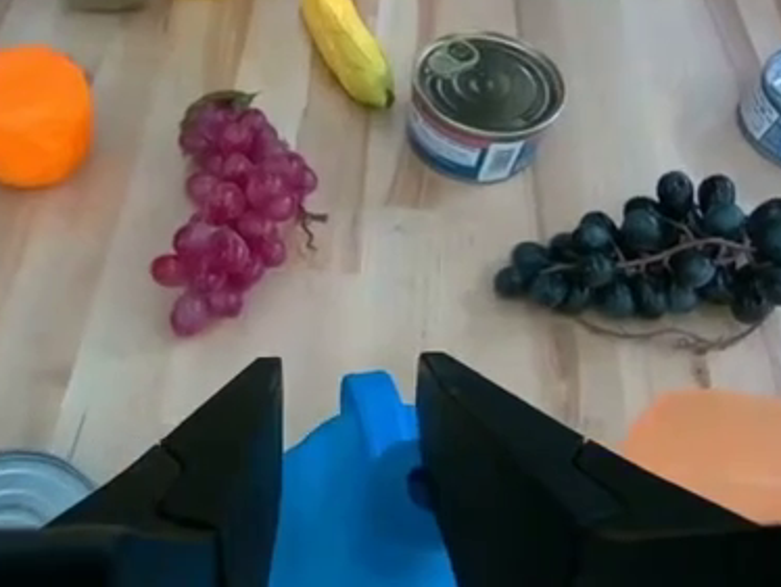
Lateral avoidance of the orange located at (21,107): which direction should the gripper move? right
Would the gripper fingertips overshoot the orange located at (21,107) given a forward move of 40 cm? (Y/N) Y
